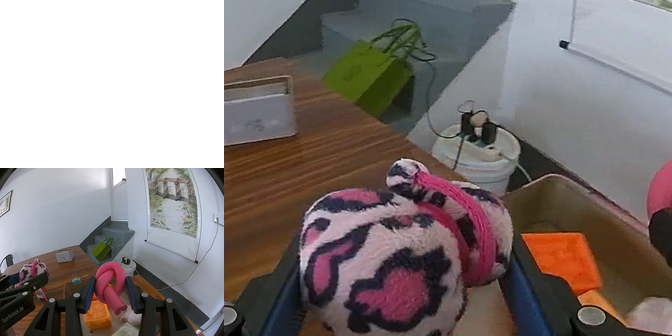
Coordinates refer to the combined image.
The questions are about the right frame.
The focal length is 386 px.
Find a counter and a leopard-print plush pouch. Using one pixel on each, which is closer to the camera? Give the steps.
Counter: pixel (252, 176), depth ≈ 41.5 cm
Leopard-print plush pouch: pixel (394, 263), depth ≈ 8.6 cm
Comparison: 8.6 < 41.5
Closer to the camera: leopard-print plush pouch
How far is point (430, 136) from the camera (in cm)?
143.4
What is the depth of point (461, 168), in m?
1.21
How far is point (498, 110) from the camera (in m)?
1.58
